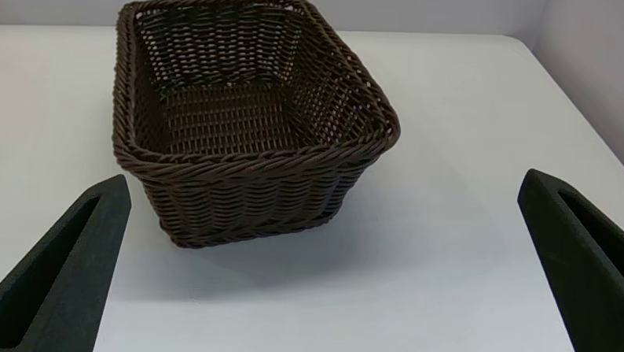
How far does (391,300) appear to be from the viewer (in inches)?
13.82

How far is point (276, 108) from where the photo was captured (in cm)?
54.9

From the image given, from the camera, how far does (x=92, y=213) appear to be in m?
0.102

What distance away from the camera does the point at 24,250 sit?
367 mm

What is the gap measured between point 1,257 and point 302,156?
9.53 inches

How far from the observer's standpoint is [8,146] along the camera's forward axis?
48.6 centimetres

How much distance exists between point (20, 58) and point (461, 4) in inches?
23.60

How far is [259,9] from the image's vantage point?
550 mm

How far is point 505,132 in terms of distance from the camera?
0.552 meters

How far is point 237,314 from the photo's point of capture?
0.332 m

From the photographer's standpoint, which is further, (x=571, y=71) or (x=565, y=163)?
(x=571, y=71)

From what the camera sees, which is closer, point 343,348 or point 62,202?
point 343,348

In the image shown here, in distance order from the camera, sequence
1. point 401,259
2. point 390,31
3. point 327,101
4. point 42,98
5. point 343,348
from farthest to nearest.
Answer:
point 390,31 → point 42,98 → point 327,101 → point 401,259 → point 343,348

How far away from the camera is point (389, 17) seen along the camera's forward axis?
73.7 cm

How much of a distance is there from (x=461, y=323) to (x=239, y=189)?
0.173 meters

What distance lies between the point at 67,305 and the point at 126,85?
1.088ft

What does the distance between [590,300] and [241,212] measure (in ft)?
0.932

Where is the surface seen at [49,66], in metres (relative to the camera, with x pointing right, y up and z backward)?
(-0.336, 0.140, -0.635)

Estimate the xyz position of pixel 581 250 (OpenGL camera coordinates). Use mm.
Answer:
(52, -15, -101)

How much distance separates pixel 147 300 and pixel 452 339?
205 millimetres

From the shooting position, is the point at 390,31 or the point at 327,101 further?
the point at 390,31

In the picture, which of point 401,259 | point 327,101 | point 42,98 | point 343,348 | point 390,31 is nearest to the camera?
point 343,348

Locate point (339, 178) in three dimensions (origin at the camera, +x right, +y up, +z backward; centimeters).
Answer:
(1.8, -0.2, -35.9)
